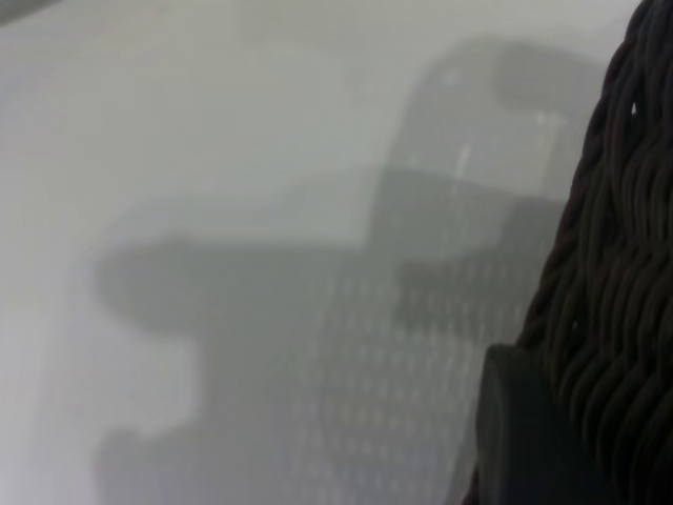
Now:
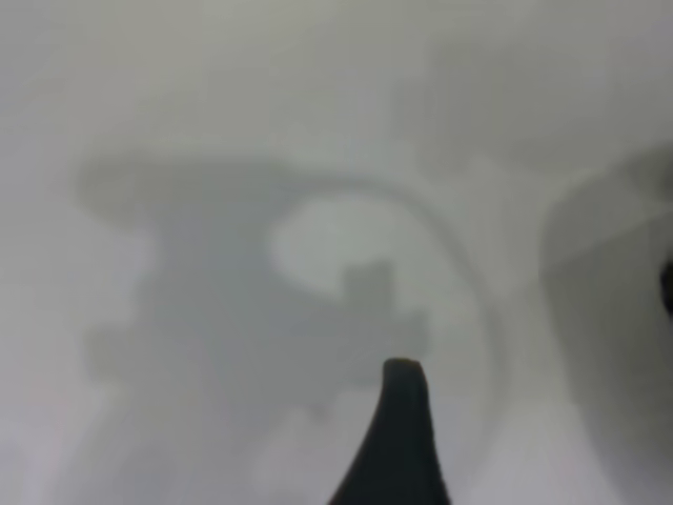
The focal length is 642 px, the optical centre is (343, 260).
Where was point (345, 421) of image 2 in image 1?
out of view
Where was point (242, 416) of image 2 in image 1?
out of view
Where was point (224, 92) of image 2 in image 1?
[297, 261]
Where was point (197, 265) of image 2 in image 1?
[217, 480]
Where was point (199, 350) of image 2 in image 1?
out of view
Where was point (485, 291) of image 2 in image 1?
out of view
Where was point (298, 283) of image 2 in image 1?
out of view
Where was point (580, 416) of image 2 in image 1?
out of view
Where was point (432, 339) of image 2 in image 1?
out of view
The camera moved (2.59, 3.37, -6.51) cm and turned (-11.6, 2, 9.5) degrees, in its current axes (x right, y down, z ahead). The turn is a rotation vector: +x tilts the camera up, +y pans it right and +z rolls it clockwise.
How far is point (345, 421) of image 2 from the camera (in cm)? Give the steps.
In image 1: out of view, so can't triangulate
Depth ≈ 31.0 cm
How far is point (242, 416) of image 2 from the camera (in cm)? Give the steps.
In image 1: out of view, so can't triangulate
Depth ≈ 30.3 cm
